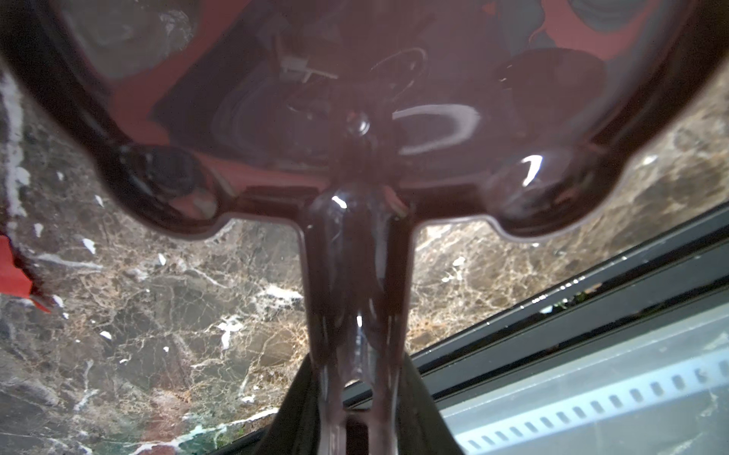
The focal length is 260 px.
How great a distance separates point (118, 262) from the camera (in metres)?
0.132

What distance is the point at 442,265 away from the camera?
4.86 inches

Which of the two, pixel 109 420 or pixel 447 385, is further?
pixel 109 420

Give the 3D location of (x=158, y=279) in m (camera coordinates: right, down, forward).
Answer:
(-0.106, 0.030, 0.136)

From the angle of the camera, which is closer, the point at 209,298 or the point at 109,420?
the point at 209,298

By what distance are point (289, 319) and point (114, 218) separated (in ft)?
0.315

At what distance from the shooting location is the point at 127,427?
0.221 meters

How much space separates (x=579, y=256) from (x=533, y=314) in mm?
39

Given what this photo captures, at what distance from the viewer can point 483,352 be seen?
152 mm

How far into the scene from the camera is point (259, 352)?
6.38 inches

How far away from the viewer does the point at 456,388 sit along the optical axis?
17.2cm

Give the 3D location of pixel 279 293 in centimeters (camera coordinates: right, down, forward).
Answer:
(-4.2, 3.7, 13.7)

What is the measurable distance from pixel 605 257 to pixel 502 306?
49 millimetres

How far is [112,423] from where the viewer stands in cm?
21.9

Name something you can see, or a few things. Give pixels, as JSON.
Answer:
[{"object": "red scrap", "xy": [15, 271]}]

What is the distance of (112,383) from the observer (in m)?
0.189

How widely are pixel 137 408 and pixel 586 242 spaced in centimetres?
32.1

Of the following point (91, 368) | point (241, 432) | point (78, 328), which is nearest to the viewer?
point (78, 328)
